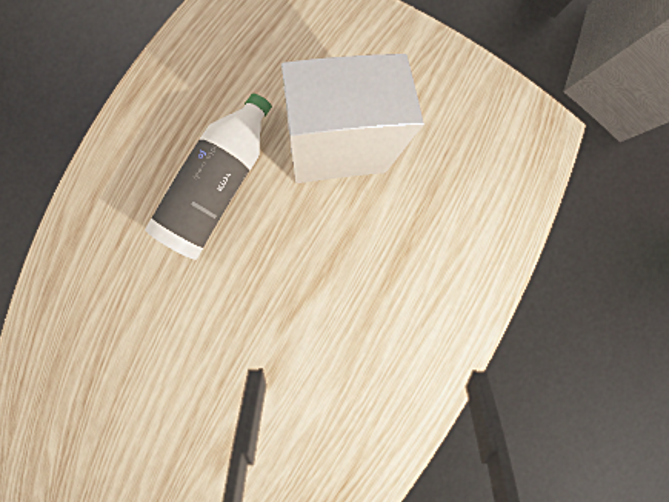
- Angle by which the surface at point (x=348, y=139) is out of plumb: 0 deg
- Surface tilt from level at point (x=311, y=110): 0 deg
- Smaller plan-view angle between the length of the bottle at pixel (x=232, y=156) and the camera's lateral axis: 60 deg
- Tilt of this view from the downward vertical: 6 deg
